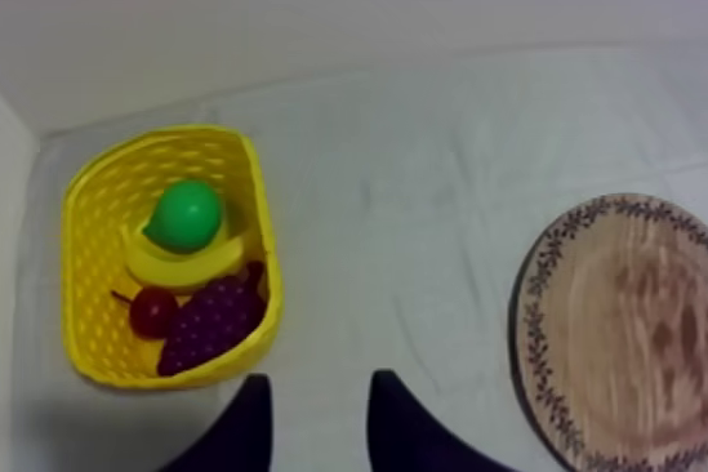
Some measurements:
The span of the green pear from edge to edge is 0.065 meters.
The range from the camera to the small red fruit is 0.445 meters.
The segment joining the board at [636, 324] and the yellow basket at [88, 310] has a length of 0.530 meters.
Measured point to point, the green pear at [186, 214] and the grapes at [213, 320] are 0.104 meters apart.
